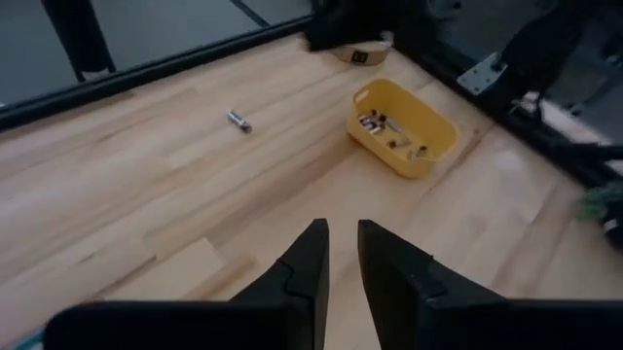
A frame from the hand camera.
To get my fingers lined up with the yellow tray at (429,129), which way and how far do I move sideways in cm? No need to be exact.
=> right 17
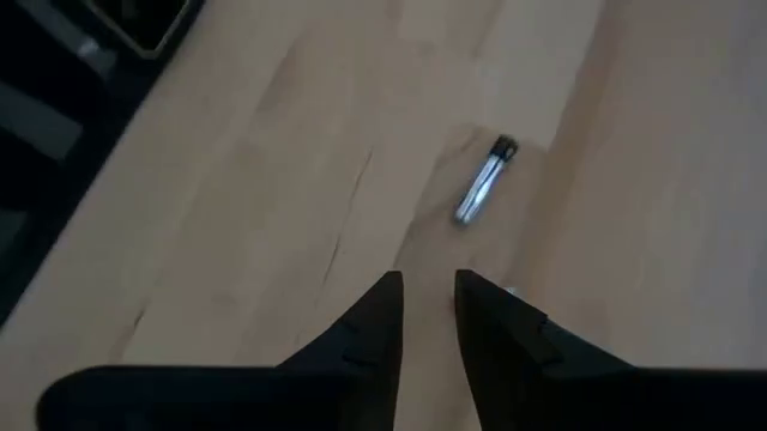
To get my fingers lined up with the slim silver battery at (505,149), which way and how far do I move sideways in cm? No need to be exact.
=> right 4
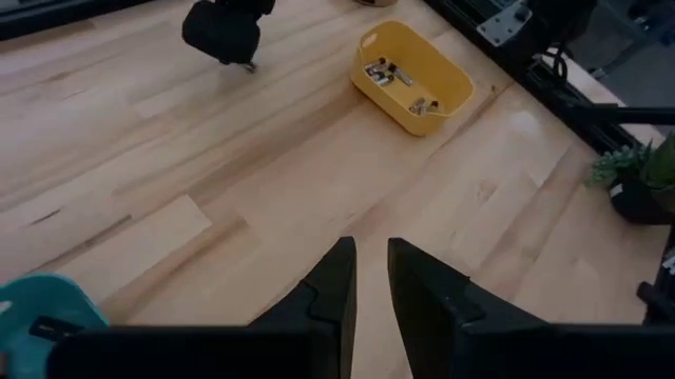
To get my fingers lined up with the yellow tray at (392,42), which way and how far do I move sideways in cm? No need to be exact.
=> right 6
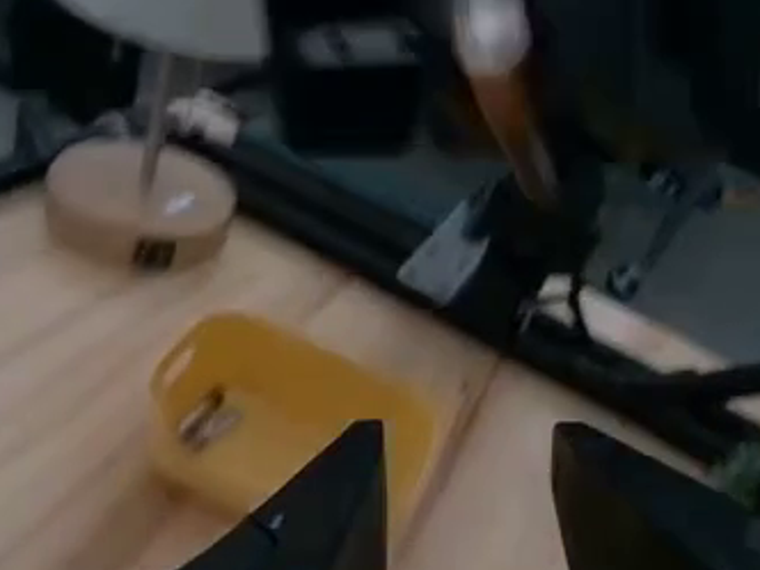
To get my fingers lined up with the yellow tray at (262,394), which way and how far do I move sideways in cm? No need to be exact.
=> left 10
